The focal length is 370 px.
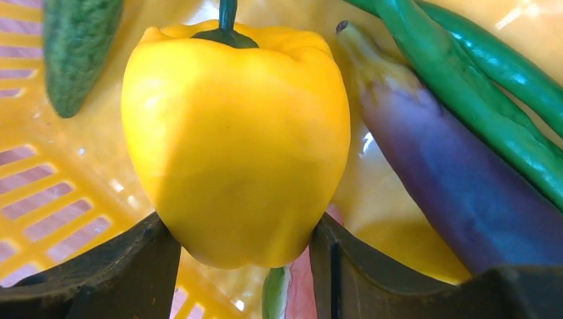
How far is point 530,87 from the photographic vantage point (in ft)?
0.521

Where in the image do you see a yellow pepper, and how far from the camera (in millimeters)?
[239,129], 92 millimeters

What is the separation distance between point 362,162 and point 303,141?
103 mm

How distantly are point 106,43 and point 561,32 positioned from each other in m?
0.197

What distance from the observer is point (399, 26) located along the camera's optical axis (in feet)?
0.461

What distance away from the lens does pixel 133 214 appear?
8.37 inches

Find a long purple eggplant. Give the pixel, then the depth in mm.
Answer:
[447, 168], 154 mm

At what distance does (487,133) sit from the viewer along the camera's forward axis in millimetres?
156

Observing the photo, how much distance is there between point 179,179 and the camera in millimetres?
97

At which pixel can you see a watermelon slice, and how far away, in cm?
(295,316), 18.3 cm

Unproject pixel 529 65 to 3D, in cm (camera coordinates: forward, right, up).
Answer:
(15.8, 10.3, 3.9)

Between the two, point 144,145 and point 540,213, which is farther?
point 540,213

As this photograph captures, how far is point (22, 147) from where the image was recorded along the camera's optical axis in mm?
191

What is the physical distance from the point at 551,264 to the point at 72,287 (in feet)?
0.566

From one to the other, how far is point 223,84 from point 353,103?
0.100 m

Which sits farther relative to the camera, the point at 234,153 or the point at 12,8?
the point at 12,8

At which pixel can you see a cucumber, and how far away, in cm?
[81, 27], 14.2 cm

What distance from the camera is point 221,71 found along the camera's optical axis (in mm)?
89

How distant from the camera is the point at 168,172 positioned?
9.5 cm

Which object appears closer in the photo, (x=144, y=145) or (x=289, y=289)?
(x=144, y=145)

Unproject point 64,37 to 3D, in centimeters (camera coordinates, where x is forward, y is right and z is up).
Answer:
(14.6, -9.0, 5.0)
